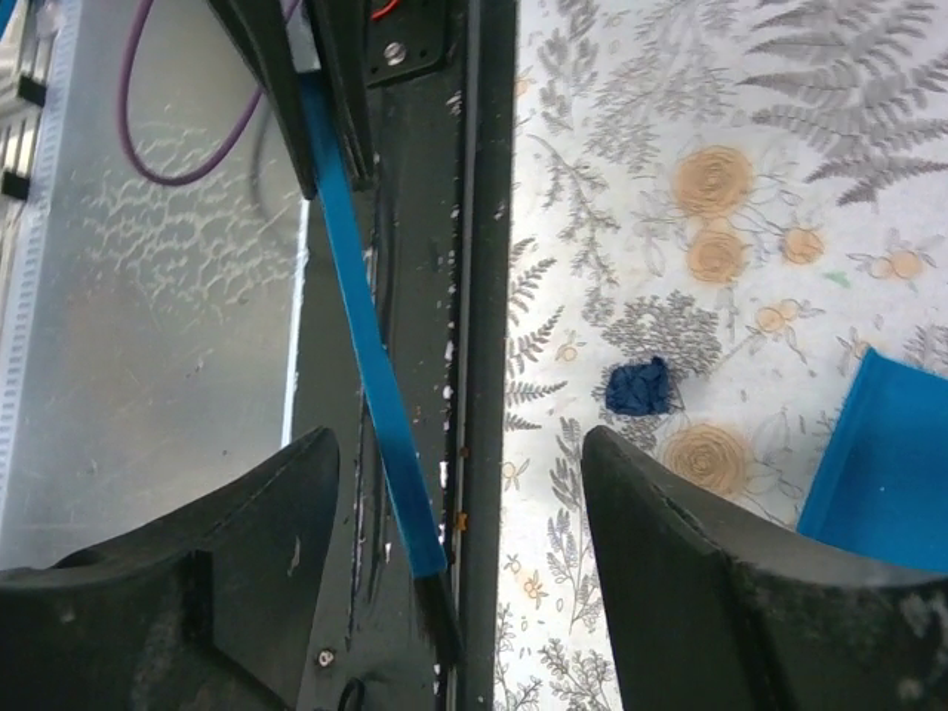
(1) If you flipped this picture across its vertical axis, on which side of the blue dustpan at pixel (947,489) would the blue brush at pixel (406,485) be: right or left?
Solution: right
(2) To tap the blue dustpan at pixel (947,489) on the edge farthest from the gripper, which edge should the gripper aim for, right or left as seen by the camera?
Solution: right
